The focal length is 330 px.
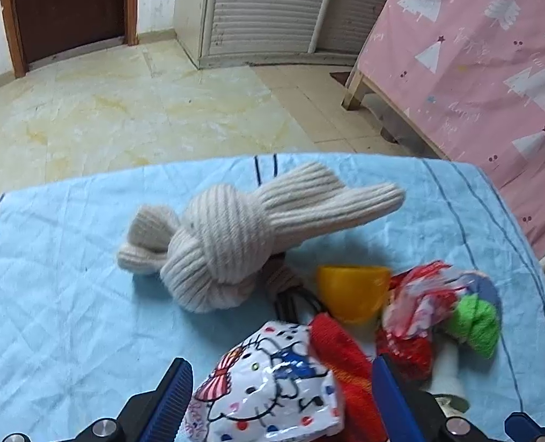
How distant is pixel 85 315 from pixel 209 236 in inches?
3.42

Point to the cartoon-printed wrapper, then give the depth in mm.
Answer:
[270, 406], 102 mm

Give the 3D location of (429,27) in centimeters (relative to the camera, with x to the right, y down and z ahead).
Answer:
(66.4, -88.9, 114.8)

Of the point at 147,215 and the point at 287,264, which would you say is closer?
the point at 147,215

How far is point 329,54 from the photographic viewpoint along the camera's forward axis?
2048 mm

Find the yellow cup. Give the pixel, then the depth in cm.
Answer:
(353, 291), 15.8 cm

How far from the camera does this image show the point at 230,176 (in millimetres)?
229

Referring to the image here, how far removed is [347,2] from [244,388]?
2299 millimetres

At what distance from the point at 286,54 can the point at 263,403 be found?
2.144 m

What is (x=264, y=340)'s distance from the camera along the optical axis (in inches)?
4.95

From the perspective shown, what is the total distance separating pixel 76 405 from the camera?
0.398 ft

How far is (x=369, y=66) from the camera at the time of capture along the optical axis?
4.876 feet

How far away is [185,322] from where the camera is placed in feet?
0.529

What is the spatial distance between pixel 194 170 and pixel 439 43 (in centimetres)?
140.6

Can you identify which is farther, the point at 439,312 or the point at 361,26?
the point at 361,26

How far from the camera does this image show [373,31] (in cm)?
139.6

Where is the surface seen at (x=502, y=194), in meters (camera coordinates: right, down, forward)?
(0.880, -0.142, 1.049)

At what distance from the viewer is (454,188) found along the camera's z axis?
0.279m

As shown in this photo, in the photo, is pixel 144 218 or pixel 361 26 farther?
pixel 361 26
